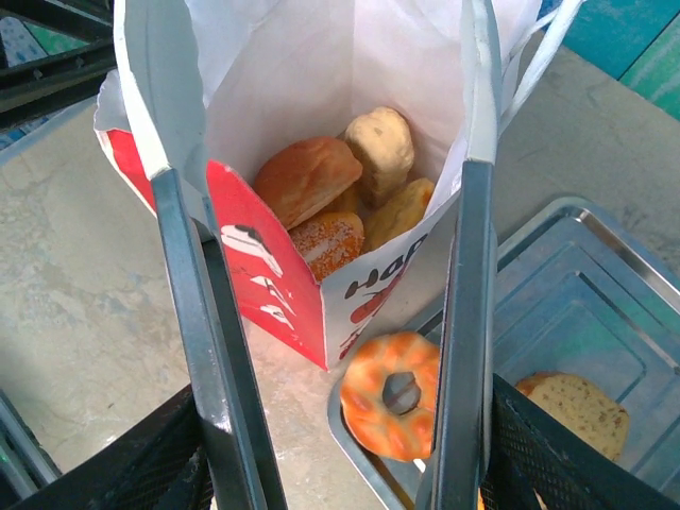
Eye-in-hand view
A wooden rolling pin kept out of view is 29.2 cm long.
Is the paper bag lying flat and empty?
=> No, it is standing open with bread-like items inside.
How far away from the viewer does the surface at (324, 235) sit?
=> Its depth is about 32.6 centimetres.
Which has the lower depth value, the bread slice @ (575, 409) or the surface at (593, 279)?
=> The bread slice @ (575, 409) is nearer the lens.
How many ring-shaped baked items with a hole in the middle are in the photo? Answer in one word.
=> One
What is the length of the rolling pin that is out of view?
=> 29.2 cm
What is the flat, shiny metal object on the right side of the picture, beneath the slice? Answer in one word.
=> Tray
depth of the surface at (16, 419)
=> It's 35.9 centimetres away.
